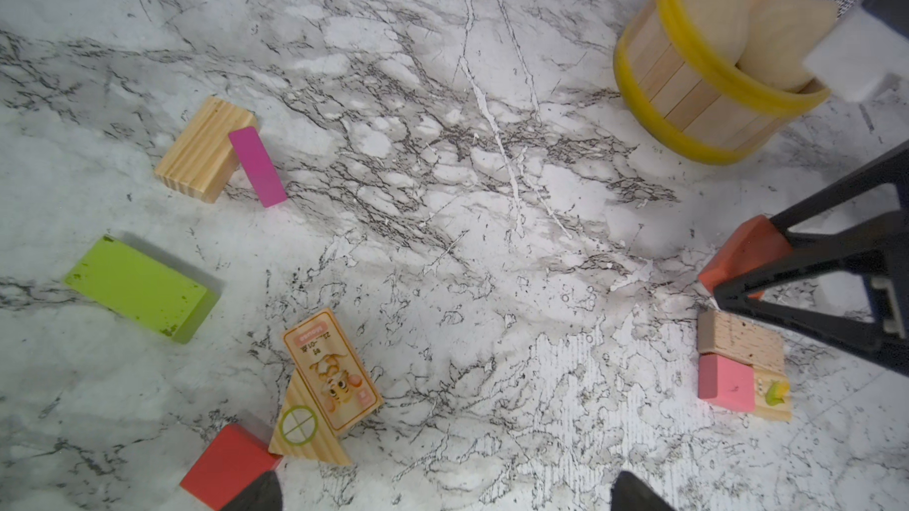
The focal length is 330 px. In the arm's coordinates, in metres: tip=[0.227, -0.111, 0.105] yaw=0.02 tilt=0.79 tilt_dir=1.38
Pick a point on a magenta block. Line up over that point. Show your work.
Magenta block: at (246, 140)
Going straight down, the gripper lands at: (403, 453)
Offset right in the image ≈ -0.098 m
Offset up in the image ≈ 0.159 m
Image right, in the arm's axes = (cos(yaw), sin(yaw)) = (cos(0.02), sin(0.02)) = (1.000, 0.020)
Image up, in the arm's axes = (-sin(yaw), cos(yaw)) = (-0.020, 1.000)
Move = offset right × image right + offset up × image up = -0.098 × (1.000, 0.020) + 0.159 × (-0.020, 1.000) = (-0.101, 0.157) m
New position = tip + move = (0.227, -0.111) + (-0.101, 0.157) = (0.126, 0.046) m
Distance to move = √((-0.101)² + 0.157²) = 0.187 m
Lined up already (within 0.02 m)? 0.187 ≥ 0.02, so no
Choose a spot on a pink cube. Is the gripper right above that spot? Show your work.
Pink cube: at (727, 390)
Going straight down, the gripper lands at: (403, 453)
Offset right in the image ≈ 0.216 m
Offset up in the image ≈ 0.034 m
Image right, in the arm's axes = (cos(yaw), sin(yaw)) = (cos(0.02), sin(0.02)) = (1.000, 0.020)
Image up, in the arm's axes = (-sin(yaw), cos(yaw)) = (-0.020, 1.000)
Move = offset right × image right + offset up × image up = 0.216 × (1.000, 0.020) + 0.034 × (-0.020, 1.000) = (0.215, 0.038) m
New position = tip + move = (0.227, -0.111) + (0.215, 0.038) = (0.442, -0.073) m
Distance to move = √(0.215² + 0.038²) = 0.218 m
Lined up (within 0.02 m)? 0.218 ≥ 0.02, so no
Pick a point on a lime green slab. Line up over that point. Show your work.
Lime green slab: at (116, 275)
Going straight down, the gripper lands at: (403, 453)
Offset right in the image ≈ -0.152 m
Offset up in the image ≈ 0.084 m
Image right, in the arm's axes = (cos(yaw), sin(yaw)) = (cos(0.02), sin(0.02)) = (1.000, 0.020)
Image up, in the arm's axes = (-sin(yaw), cos(yaw)) = (-0.020, 1.000)
Move = offset right × image right + offset up × image up = -0.152 × (1.000, 0.020) + 0.084 × (-0.020, 1.000) = (-0.154, 0.081) m
New position = tip + move = (0.227, -0.111) + (-0.154, 0.081) = (0.073, -0.030) m
Distance to move = √((-0.154)² + 0.081²) = 0.174 m
Lined up already (within 0.02 m)? 0.174 ≥ 0.02, so no
